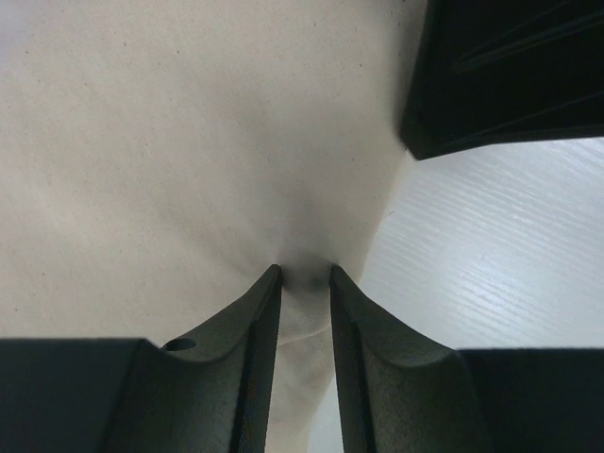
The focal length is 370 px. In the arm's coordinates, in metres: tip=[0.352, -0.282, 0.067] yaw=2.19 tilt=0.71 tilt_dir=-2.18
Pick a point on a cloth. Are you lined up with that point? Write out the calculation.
Cloth: at (189, 170)
Spot straight below the gripper: (311, 272)
Offset right in the picture ≈ -0.049 m
Offset up in the picture ≈ 0.042 m
Picture right, in the arm's axes = (cos(yaw), sin(yaw)) = (cos(2.19), sin(2.19)) = (-0.580, 0.814)
Picture up, in the arm's axes = (-sin(yaw), cos(yaw)) = (-0.814, -0.580)
Move = offset right · picture right + offset up · picture up = -0.049 · (-0.580, 0.814) + 0.042 · (-0.814, -0.580) = (-0.006, -0.064) m
Target = tip + move = (0.352, -0.282) + (-0.006, -0.064) = (0.346, -0.346) m
Distance to move = √((-0.006)² + (-0.064)²) = 0.064 m
Lined up (within 0.02 m)? 0.064 ≥ 0.02, so no
